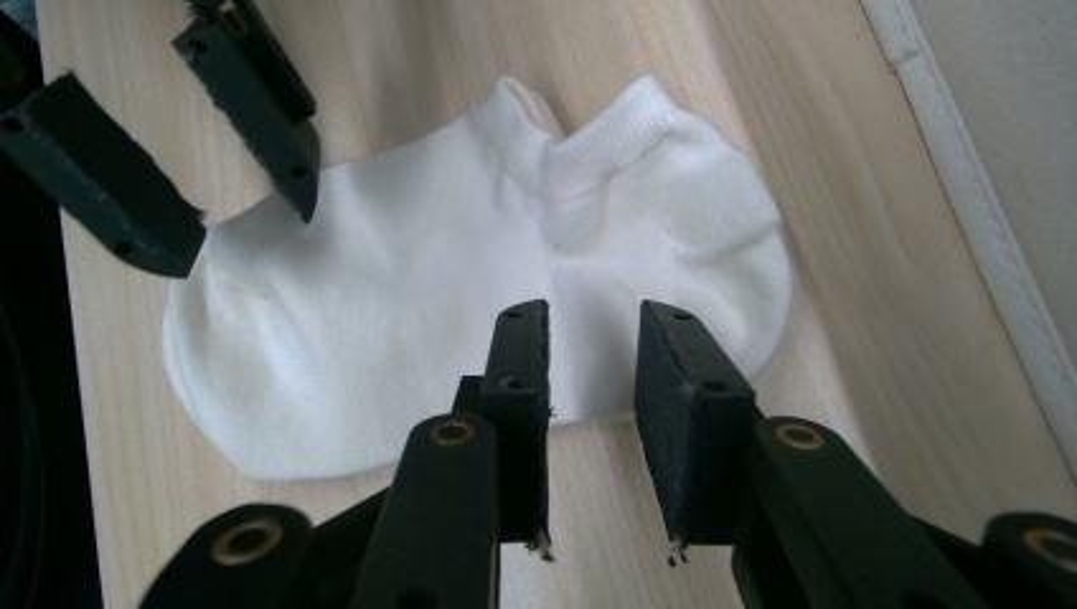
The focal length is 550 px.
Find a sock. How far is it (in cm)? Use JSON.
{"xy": [407, 277], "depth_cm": 15.2}
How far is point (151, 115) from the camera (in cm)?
17.6
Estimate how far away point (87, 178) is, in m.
0.104
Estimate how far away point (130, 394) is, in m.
0.161
